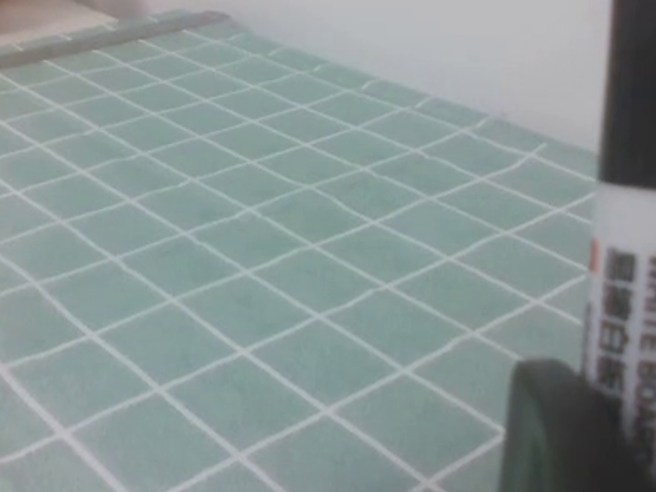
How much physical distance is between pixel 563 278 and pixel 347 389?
0.472ft

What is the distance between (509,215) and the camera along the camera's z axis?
56.2cm

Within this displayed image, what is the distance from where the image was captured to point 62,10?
0.967m

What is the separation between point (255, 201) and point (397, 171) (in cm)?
9.6

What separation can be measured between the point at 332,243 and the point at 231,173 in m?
0.112

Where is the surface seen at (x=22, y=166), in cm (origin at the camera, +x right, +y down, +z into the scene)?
(-19.0, -5.0, 61.8)

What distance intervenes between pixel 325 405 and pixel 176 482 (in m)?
0.072

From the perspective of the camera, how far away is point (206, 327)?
0.447 metres

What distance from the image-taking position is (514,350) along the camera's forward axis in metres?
0.439

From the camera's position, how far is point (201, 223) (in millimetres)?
549

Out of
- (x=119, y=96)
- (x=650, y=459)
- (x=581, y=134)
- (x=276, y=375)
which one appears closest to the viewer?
(x=650, y=459)

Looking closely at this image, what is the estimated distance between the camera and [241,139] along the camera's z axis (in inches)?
26.16

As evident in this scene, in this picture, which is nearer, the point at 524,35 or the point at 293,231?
the point at 293,231

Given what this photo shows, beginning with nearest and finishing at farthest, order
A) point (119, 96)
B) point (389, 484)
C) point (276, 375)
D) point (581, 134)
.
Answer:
point (389, 484) < point (276, 375) < point (581, 134) < point (119, 96)

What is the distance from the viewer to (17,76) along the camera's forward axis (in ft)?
2.572

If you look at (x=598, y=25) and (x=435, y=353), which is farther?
(x=598, y=25)

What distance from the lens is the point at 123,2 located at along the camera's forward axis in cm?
101.5

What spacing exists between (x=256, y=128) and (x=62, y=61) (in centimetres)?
22.5

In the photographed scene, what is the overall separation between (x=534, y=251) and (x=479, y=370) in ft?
0.386

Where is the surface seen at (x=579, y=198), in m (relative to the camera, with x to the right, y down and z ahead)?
(0.141, -0.027, 0.585)

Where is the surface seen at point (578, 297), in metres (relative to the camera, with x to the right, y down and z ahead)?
(0.115, 0.024, 0.482)

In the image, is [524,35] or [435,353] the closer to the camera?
[435,353]

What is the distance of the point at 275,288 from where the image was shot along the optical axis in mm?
483
